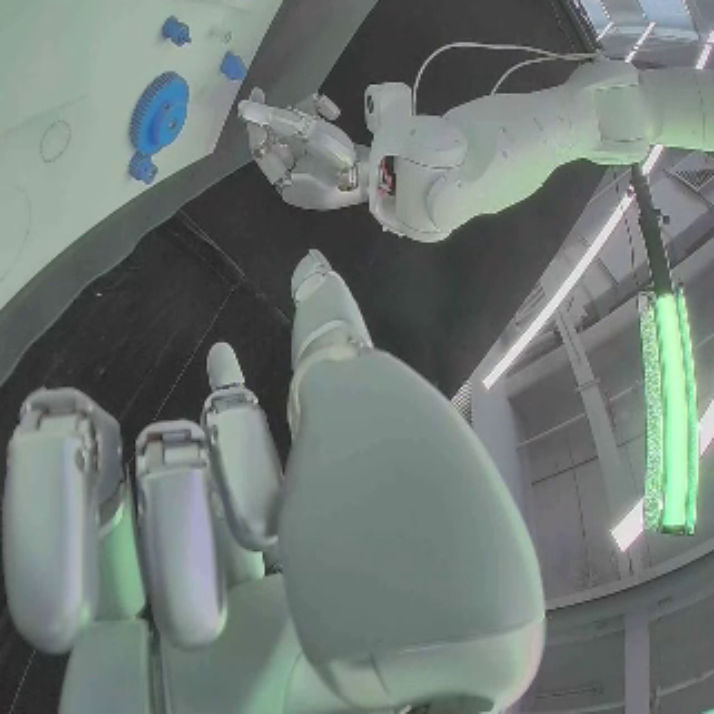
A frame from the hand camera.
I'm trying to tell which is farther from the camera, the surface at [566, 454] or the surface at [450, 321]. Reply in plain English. The surface at [566, 454], I'd say.
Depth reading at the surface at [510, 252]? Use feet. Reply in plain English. The camera is 3.9 ft from the surface at [510, 252].
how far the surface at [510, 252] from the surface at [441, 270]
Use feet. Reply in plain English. Estimated: 1.1 ft.
